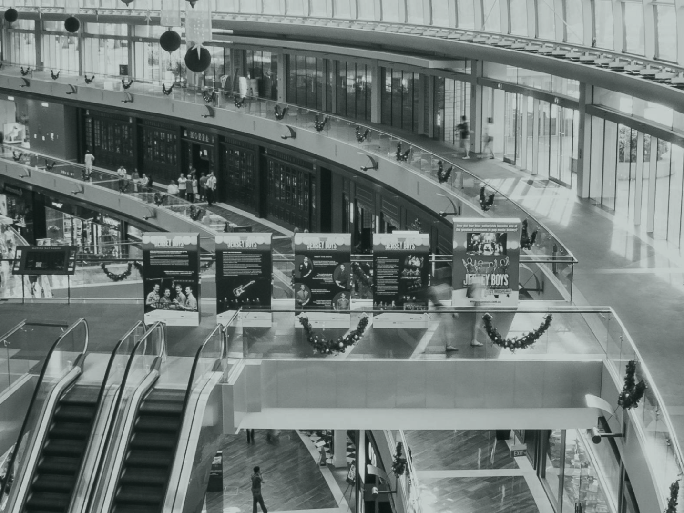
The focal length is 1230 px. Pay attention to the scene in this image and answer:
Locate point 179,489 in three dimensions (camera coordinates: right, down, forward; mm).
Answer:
(-1959, 2818, 14869)

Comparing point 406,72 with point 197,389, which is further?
point 406,72

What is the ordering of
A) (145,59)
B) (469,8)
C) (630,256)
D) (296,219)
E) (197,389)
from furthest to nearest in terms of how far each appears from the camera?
(145,59) → (296,219) → (469,8) → (630,256) → (197,389)

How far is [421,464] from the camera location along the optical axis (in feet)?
95.9

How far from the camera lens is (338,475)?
102 feet

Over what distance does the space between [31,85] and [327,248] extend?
5169 cm

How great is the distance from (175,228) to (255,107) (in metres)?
7.00

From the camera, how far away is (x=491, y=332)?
19.6 meters

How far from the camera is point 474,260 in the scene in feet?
65.7

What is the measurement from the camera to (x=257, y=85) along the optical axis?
58560 mm

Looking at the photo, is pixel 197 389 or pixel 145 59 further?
pixel 145 59

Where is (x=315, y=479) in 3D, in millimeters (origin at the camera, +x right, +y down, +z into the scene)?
(-657, 5561, 30776)

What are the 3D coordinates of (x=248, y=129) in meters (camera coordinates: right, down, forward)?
(-3.79, -5.15, 49.85)

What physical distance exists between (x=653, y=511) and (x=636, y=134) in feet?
61.0

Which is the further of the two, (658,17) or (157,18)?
(157,18)

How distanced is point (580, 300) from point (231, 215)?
32070 millimetres

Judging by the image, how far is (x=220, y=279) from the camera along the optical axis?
19745 mm

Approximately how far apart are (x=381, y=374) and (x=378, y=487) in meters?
8.80

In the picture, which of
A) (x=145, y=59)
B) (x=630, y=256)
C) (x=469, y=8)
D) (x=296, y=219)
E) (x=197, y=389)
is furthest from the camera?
(x=145, y=59)

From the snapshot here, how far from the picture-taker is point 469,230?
20.1m

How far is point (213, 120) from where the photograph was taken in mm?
52904

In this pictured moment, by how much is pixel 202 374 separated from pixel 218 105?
3633cm

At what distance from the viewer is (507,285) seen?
2013 centimetres
